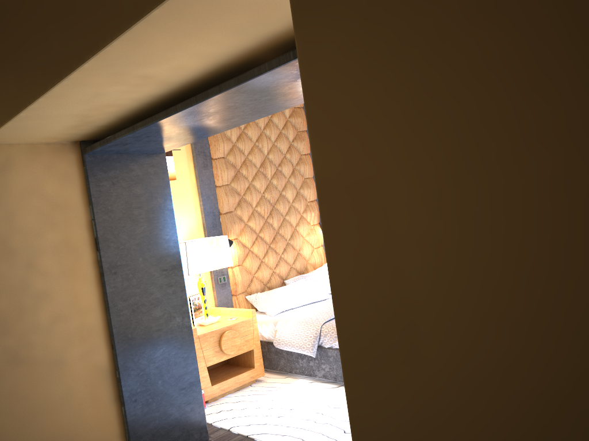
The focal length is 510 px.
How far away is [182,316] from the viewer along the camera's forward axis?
3641 millimetres

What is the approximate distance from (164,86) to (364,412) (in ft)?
5.68

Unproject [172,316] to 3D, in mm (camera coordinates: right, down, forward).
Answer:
(-856, 602, 3587)

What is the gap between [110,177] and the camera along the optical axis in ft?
11.0

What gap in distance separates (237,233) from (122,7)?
13.1 ft

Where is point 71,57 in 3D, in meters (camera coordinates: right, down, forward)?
(-0.83, -0.65, 1.90)

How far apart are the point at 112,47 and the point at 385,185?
3.95 feet

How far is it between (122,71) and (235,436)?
2.75 m

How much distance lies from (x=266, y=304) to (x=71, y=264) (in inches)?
96.7

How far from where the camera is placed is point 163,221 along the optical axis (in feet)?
11.8

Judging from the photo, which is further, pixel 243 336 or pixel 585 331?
pixel 243 336

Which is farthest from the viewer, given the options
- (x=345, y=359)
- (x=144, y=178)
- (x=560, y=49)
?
(x=144, y=178)

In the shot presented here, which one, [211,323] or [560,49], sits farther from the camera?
[211,323]

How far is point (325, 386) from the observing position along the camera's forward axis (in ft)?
14.6

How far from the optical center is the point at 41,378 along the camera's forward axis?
9.84 feet

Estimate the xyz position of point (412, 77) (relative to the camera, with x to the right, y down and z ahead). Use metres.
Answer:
(0.21, -0.28, 0.92)

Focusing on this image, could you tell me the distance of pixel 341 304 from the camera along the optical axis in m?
1.11

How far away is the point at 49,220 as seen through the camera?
3.10 m

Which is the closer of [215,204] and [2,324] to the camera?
[2,324]

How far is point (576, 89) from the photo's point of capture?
73 cm

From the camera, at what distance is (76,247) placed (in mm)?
3198

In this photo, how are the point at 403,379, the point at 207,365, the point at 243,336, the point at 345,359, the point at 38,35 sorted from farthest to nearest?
the point at 243,336 → the point at 207,365 → the point at 38,35 → the point at 345,359 → the point at 403,379

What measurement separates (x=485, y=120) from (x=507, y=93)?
2.1 inches
